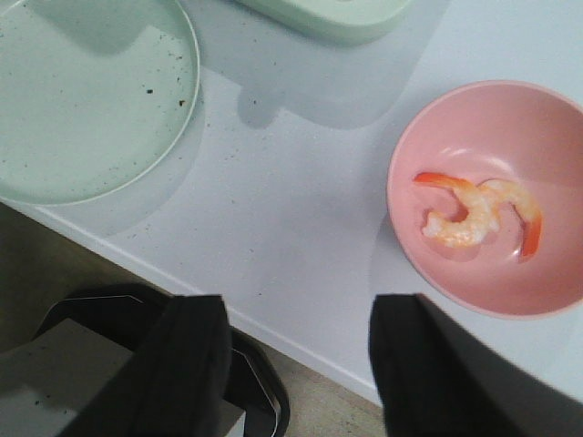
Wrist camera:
Can you measure pixel <265, 139> to pixel <271, 178> in cm?
Approximately 2.9 centimeters.
I'd like the distance from the camera to pixel <265, 139>. In cm, please.
Approximately 32.0 centimeters.
distance from camera to pixel <271, 178> in cm?
Approximately 31.5 centimeters.
Checking: how far is pixel <148, 55> from pixel <334, 294> in cm?
Approximately 21.6 centimeters.
Depth estimate for pixel <148, 55>, please. In cm, please.
Approximately 32.7 centimeters.
Depth estimate for pixel <324, 60>, please. In cm, please.
Approximately 33.1 centimeters.
At what distance from the camera does pixel <510, 140> appear in cm?
Approximately 29.5 centimeters.
For this image, determine the depth of pixel <570, 278>. In cm, please.
Approximately 25.9 centimeters.
